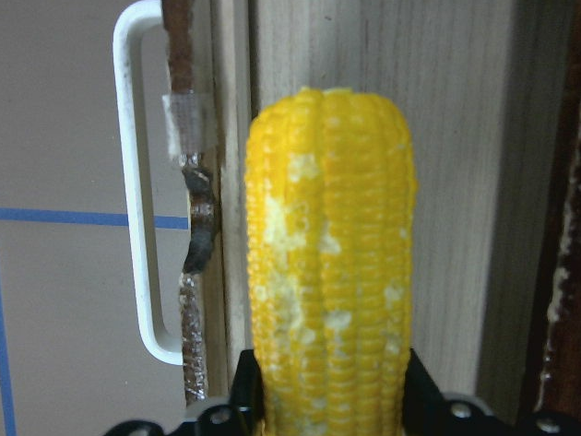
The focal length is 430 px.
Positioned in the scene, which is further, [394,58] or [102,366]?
[102,366]

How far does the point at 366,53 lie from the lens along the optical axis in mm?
167

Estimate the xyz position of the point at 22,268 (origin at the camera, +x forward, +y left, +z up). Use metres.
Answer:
(0.360, 0.225, -0.043)

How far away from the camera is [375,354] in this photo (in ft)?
0.419

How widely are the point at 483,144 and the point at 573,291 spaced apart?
0.199 feet

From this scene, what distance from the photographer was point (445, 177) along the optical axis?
0.563 ft

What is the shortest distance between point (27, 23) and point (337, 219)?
32.2 cm

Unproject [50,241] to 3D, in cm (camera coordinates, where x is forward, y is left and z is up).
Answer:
(35.4, 19.9, -1.9)

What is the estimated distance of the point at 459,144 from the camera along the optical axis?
0.545 ft

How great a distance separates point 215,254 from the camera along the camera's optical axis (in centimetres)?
17.8

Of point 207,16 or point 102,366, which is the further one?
point 102,366

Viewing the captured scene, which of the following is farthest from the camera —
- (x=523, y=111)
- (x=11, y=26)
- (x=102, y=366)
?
(x=102, y=366)

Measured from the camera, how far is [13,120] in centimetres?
33.3

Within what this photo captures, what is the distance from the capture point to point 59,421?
39.3 cm

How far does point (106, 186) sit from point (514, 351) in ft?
0.998

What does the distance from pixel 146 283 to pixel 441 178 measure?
0.478 feet

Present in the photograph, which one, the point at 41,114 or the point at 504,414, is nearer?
the point at 504,414

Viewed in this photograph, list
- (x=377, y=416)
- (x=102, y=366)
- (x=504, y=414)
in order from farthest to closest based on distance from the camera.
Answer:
(x=102, y=366) → (x=504, y=414) → (x=377, y=416)

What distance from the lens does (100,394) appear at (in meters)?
0.385

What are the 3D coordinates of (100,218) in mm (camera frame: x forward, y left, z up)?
(349, 155, -1)

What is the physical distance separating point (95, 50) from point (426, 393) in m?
0.324

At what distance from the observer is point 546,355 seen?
14.3 cm

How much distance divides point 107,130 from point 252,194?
252 mm
